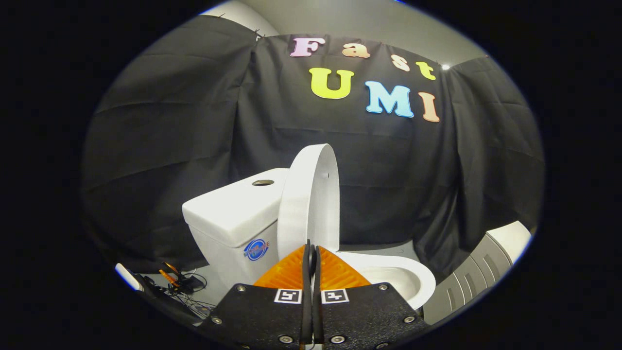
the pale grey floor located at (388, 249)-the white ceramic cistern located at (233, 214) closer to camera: The white ceramic cistern
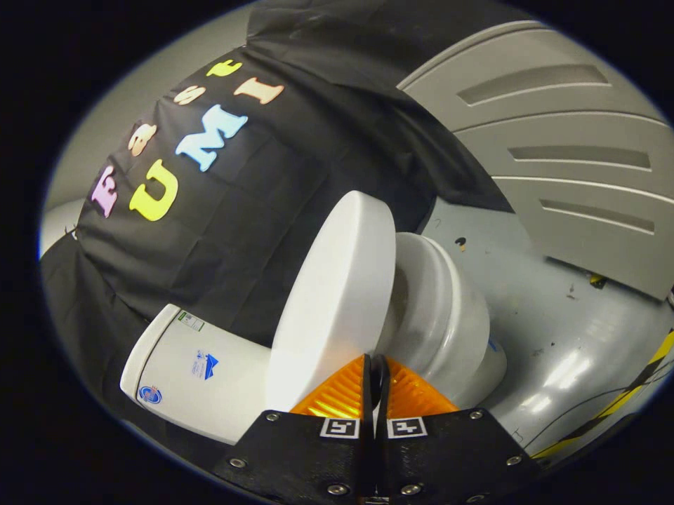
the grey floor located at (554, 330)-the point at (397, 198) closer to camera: The grey floor located at (554, 330)
